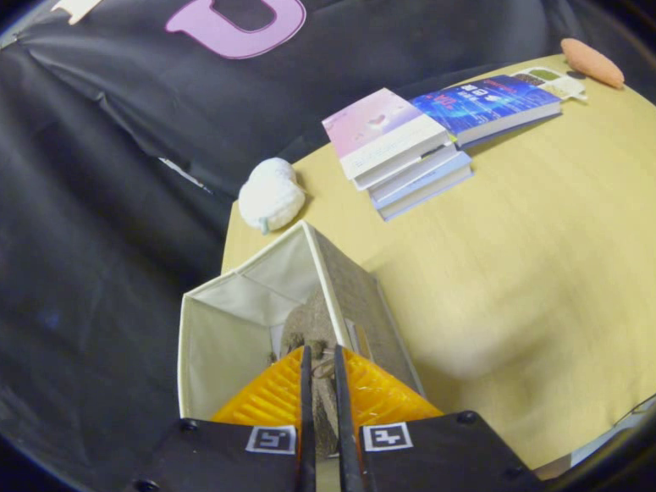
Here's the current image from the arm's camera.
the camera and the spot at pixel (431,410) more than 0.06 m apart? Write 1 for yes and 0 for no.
1
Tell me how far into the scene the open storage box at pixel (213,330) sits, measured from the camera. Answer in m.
0.306
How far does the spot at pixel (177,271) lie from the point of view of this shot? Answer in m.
0.642
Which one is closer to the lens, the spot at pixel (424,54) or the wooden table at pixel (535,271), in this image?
wooden table at pixel (535,271)
